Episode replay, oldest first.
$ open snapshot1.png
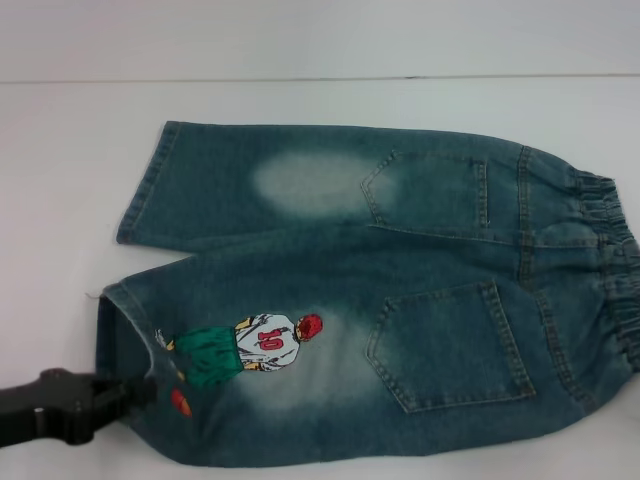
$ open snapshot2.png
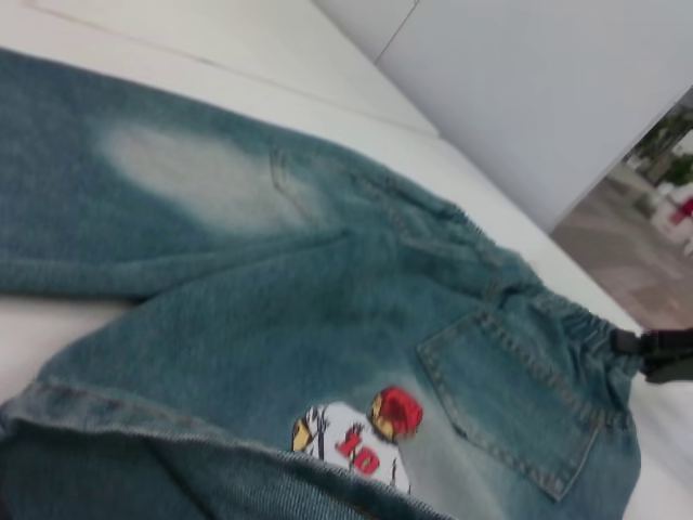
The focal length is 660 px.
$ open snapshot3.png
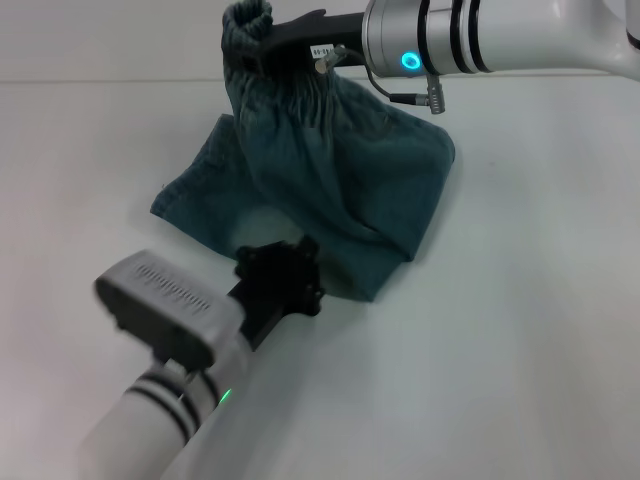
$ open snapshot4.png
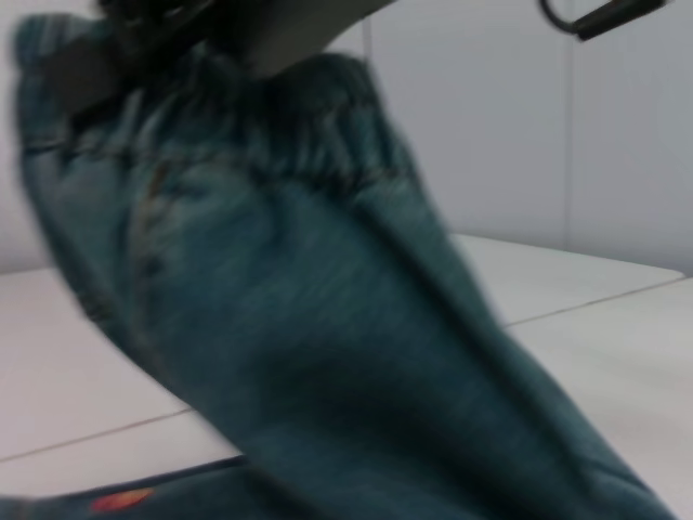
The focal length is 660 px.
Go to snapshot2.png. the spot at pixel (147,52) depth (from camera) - 511 mm
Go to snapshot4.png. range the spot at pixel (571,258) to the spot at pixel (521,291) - 177 mm
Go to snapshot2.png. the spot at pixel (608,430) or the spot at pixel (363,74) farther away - the spot at pixel (363,74)
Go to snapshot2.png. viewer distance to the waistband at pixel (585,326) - 571 mm
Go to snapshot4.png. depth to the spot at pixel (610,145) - 826 mm
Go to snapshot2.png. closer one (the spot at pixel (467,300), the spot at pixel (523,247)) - the spot at pixel (467,300)
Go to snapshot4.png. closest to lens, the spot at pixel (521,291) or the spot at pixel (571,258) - the spot at pixel (521,291)
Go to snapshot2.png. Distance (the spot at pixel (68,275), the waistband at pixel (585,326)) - 449 mm
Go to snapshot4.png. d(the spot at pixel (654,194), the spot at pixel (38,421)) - 700 mm
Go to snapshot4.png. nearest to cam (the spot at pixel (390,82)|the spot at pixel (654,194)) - the spot at pixel (654,194)
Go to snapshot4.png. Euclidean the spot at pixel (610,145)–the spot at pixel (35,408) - 704 mm
